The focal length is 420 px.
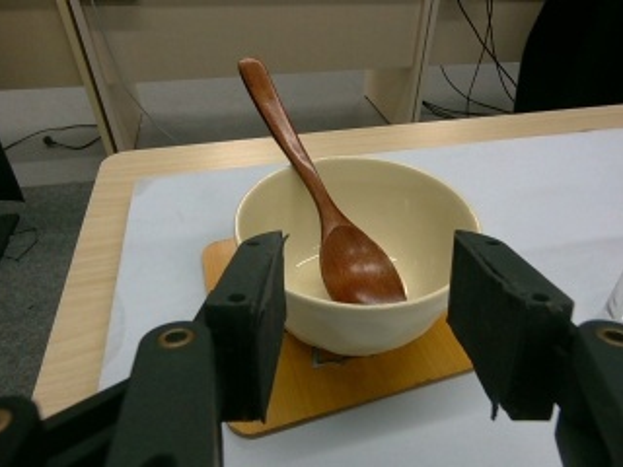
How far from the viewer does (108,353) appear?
0.760 ft

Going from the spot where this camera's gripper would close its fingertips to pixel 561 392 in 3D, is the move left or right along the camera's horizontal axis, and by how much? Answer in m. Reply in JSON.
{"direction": "right", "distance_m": 0.025}

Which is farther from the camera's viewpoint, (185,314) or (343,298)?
(185,314)

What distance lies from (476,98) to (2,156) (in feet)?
6.751

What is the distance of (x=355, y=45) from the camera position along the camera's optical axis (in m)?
1.579

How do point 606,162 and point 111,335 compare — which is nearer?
point 111,335

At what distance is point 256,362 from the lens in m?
0.075

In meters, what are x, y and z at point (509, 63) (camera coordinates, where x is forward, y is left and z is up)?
(1.759, -0.849, 0.731)

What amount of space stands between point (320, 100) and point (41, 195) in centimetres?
136.8

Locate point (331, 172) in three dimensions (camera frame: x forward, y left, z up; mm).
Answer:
(255, -13, 37)

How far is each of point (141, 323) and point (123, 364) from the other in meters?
0.027

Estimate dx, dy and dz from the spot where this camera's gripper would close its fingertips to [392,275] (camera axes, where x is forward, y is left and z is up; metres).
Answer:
(0.107, -0.027, -0.014)

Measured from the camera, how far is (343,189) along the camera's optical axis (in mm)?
259

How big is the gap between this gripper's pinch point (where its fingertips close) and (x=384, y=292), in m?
0.106

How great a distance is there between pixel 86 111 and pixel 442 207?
226.2 cm

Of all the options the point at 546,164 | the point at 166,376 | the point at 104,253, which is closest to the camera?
the point at 166,376

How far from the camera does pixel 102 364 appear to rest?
0.814 ft

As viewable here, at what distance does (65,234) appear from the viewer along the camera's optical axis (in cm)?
135.5

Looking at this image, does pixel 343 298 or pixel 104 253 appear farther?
pixel 104 253

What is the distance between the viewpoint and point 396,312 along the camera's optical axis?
0.168 metres

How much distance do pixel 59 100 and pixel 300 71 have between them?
1.365 meters

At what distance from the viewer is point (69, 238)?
52.67 inches

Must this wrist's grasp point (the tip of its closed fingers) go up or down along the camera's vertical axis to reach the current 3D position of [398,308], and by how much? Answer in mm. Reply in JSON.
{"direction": "down", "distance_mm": 22}

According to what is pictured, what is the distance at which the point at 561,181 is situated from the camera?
36.5 cm

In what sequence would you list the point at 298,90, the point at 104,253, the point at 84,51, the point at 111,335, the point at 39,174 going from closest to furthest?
the point at 111,335, the point at 104,253, the point at 84,51, the point at 39,174, the point at 298,90

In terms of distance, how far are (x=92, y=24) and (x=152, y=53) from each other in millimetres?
185

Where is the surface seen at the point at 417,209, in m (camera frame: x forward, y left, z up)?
(0.248, -0.063, 0.014)
